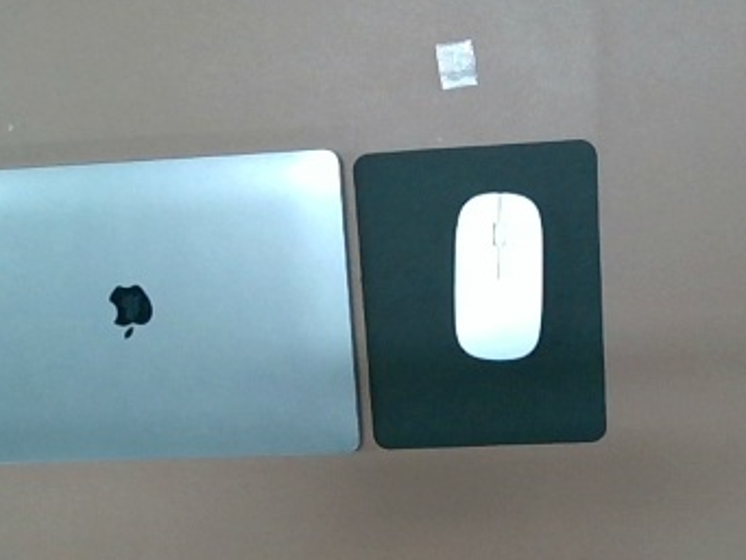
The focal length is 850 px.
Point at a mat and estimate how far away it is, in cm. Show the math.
Position in the image: (411, 312)
Edges: (474, 146), (486, 445)
Size in pixels = √((486 − 474)² + (445 − 146)²) = 299 px
Real size ≈ 20.6 cm
Depth = focal length × real size ÷ size in pixels = 850 × 20.6 ÷ 299 = 58.6 cm
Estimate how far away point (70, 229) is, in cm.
58.3
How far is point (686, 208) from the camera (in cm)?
55.9
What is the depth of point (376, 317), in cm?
58.4
